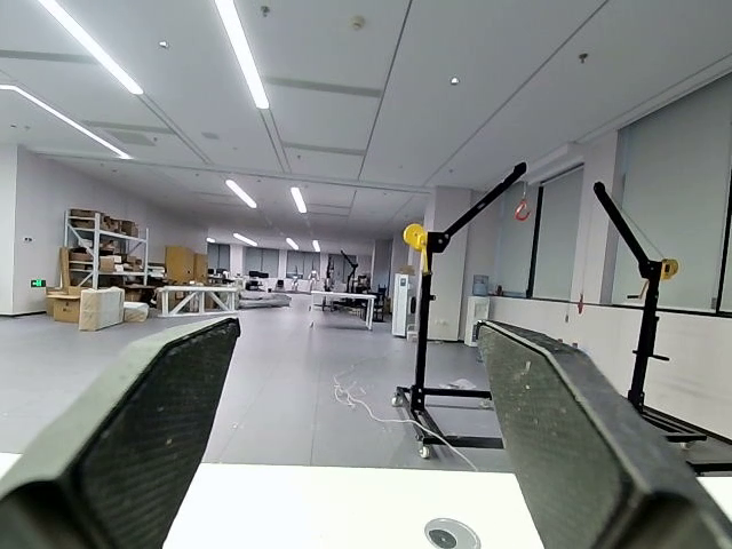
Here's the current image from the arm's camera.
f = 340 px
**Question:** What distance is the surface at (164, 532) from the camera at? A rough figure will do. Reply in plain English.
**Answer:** The camera is 0.06 m from the surface at (164, 532).

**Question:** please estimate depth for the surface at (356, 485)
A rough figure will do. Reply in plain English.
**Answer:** Roughly 0.44 m.

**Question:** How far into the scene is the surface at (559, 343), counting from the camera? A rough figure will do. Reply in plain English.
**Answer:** About 0.07 m from the camera.

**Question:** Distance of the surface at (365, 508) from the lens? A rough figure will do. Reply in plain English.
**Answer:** Roughly 0.40 m.

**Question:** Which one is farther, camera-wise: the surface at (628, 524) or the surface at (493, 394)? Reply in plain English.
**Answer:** Probably the surface at (493, 394).

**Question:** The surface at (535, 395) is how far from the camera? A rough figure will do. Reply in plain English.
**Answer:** I'd estimate 0.07 m.

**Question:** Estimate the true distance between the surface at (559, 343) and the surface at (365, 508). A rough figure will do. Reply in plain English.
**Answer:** 0.41 m or so.

